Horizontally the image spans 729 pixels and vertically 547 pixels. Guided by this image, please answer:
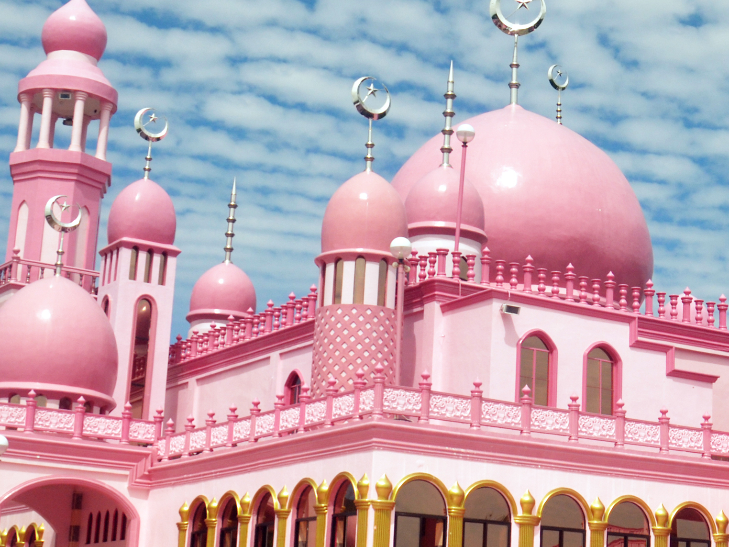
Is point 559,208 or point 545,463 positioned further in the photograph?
point 559,208

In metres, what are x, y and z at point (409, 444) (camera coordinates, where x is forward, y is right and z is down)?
(27.98, 0.82, 3.13)

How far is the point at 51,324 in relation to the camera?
1446 inches

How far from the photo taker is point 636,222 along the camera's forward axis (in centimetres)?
3792

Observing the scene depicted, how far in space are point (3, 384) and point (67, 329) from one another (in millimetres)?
1921

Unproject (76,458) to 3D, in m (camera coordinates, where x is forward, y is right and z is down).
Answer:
(35.64, -6.53, 4.24)

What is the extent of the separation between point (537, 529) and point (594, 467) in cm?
178

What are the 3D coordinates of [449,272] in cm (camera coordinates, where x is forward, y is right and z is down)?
(3376, 188, -3)

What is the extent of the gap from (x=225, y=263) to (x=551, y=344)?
1574cm

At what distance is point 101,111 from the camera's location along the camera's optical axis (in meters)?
43.9

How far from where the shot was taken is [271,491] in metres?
31.1

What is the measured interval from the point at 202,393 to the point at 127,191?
5.88m

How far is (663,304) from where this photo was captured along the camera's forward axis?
35.8 meters

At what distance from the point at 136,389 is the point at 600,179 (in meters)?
14.3

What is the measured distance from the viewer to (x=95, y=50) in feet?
147

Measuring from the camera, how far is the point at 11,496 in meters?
34.8

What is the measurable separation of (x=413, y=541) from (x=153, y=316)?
1599 cm

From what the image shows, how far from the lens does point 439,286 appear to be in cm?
3321

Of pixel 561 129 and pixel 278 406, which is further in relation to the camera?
pixel 561 129

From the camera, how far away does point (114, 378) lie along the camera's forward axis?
37.7 metres

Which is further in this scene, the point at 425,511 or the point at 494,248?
the point at 494,248
